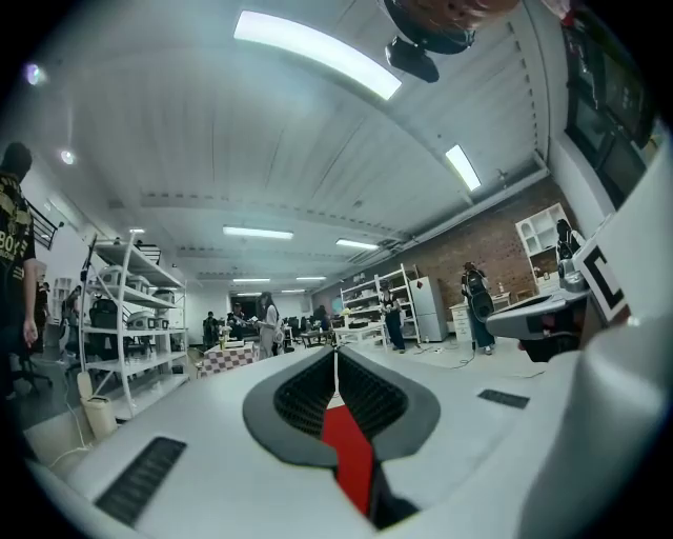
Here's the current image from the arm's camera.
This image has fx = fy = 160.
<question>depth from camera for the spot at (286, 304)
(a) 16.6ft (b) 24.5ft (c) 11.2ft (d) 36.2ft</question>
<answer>a</answer>
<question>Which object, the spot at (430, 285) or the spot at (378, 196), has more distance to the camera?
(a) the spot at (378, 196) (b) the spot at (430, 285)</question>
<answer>b</answer>
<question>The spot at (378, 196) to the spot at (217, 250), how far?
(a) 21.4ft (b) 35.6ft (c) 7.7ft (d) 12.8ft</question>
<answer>d</answer>
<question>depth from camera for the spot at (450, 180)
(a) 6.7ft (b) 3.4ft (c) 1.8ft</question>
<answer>a</answer>
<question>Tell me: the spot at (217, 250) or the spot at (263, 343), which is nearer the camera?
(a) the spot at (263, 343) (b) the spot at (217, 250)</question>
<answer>a</answer>
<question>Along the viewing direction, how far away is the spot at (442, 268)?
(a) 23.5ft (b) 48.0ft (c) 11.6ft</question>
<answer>c</answer>
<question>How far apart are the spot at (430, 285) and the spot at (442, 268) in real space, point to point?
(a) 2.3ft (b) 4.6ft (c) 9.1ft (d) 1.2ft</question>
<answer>a</answer>
